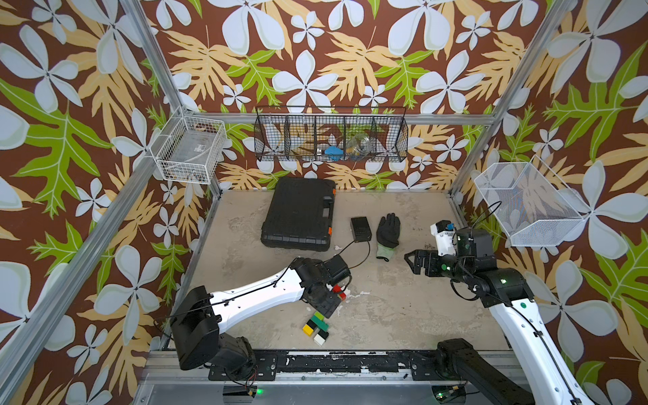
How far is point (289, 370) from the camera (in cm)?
75.3
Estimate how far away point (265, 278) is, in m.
0.508
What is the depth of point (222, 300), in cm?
44.4
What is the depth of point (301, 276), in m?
0.536
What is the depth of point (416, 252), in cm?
64.8
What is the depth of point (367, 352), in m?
0.788
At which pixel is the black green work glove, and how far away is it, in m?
(388, 232), 1.059 m
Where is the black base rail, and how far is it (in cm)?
(234, 366), 61.6 cm
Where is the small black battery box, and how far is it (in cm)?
(361, 233), 101.3 cm
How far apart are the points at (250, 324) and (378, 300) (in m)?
0.452
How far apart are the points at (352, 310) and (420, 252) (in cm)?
36.4
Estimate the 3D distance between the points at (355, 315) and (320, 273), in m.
0.386
